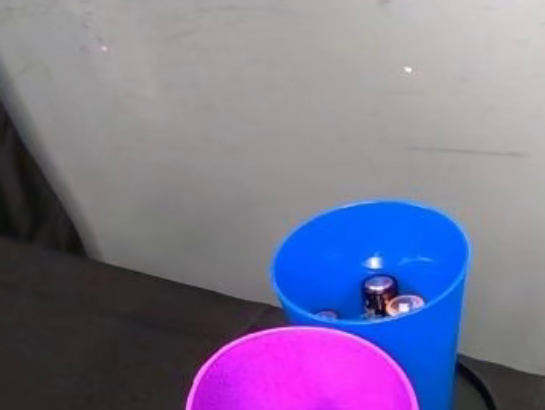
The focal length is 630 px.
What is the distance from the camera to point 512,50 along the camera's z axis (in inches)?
22.01

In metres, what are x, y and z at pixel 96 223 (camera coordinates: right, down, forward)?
(-0.310, 0.033, 1.092)

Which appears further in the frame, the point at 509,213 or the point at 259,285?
the point at 259,285

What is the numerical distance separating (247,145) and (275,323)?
0.392 meters

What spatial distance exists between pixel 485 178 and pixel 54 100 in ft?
2.061

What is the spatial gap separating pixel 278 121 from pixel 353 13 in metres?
0.171

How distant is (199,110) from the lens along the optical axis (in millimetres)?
795

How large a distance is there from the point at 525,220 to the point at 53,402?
1.615 ft

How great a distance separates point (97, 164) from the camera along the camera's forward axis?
980 millimetres

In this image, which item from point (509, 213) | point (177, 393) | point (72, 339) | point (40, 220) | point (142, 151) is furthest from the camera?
point (40, 220)

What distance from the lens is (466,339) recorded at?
2.673 feet

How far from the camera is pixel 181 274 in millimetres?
1053

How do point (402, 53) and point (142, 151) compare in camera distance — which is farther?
point (142, 151)

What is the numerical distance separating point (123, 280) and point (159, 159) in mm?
403

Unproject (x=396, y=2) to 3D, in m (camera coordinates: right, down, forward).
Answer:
(0.113, -0.186, 0.585)

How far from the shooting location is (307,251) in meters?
0.232

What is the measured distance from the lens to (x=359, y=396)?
0.145 meters

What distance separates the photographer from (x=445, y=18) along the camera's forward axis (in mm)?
571

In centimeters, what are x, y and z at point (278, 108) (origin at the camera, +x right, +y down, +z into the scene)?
(0.7, -11.1, 73.1)

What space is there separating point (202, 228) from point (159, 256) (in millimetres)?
152

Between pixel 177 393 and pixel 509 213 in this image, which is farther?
pixel 509 213

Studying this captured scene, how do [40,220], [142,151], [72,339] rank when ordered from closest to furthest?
[72,339], [142,151], [40,220]

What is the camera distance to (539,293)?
2.319 feet
